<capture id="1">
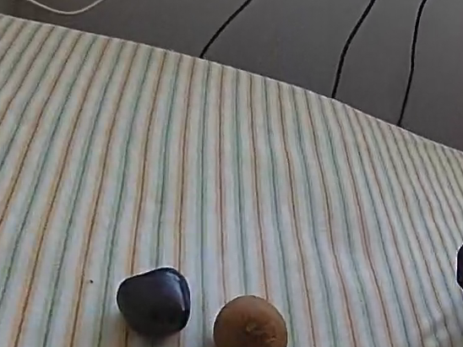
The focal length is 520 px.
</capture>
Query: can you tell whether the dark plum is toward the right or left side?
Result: left
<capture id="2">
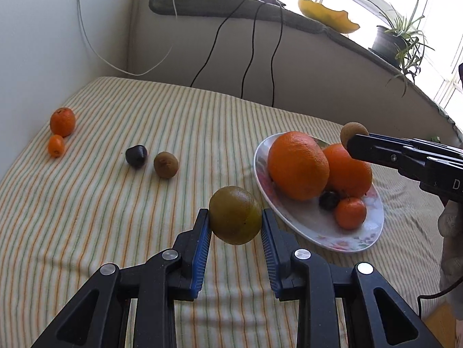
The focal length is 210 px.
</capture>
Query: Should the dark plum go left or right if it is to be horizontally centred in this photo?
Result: left
